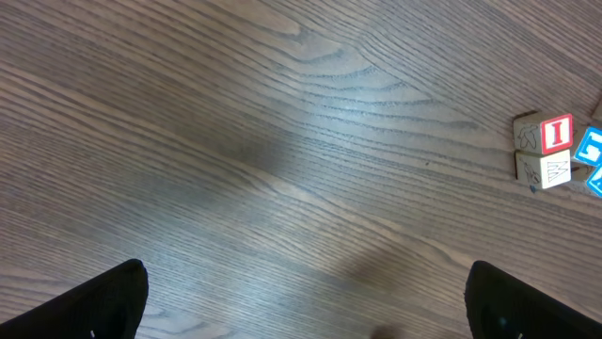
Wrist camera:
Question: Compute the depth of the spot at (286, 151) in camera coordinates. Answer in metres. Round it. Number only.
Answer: 0.27

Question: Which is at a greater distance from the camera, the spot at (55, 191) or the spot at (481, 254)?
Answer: spot at (481, 254)

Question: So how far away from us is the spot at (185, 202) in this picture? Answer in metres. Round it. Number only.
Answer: 0.27

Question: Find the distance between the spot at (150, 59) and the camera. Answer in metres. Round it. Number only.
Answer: 0.24

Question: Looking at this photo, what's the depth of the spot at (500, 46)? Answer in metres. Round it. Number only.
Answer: 0.27

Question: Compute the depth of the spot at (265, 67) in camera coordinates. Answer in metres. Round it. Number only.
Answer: 0.25

